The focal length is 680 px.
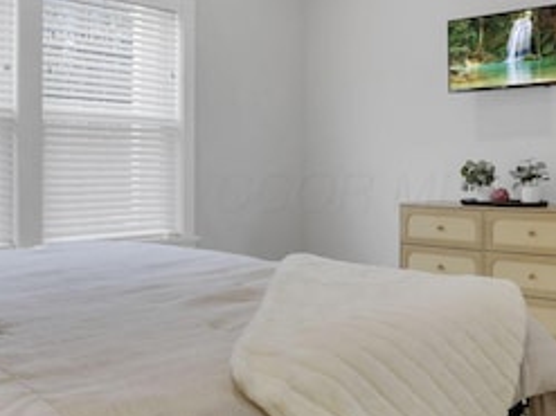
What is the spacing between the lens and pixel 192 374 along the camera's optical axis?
4.09 feet

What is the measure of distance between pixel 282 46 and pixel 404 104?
1032mm

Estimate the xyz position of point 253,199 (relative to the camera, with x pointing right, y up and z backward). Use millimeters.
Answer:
(-146, 65, -4677)

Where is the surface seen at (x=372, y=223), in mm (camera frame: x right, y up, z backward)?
(665, -106, -4606)

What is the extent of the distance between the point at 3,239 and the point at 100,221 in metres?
0.53

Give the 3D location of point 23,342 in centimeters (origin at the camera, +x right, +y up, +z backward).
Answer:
(-51, -28, -148)

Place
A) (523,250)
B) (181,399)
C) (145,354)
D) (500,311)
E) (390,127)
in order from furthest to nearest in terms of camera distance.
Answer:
(390,127) > (523,250) > (500,311) > (145,354) > (181,399)

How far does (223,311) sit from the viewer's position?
1755mm

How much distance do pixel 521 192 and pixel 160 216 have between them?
7.00 feet

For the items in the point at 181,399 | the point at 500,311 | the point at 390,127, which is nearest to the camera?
the point at 181,399

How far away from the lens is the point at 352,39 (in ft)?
15.4

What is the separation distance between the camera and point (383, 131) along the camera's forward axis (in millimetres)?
4507

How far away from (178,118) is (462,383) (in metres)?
3.11

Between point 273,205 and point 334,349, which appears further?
point 273,205

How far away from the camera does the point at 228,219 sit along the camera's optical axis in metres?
4.53

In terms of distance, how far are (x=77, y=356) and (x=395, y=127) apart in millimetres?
3395

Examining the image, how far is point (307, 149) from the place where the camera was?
4991 mm

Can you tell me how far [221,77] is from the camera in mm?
4468

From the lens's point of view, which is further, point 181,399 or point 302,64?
point 302,64

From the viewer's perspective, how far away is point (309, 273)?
80.8 inches

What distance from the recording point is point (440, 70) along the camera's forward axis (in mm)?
4195

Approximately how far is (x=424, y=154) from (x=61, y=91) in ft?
7.12

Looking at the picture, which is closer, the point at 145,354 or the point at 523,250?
the point at 145,354
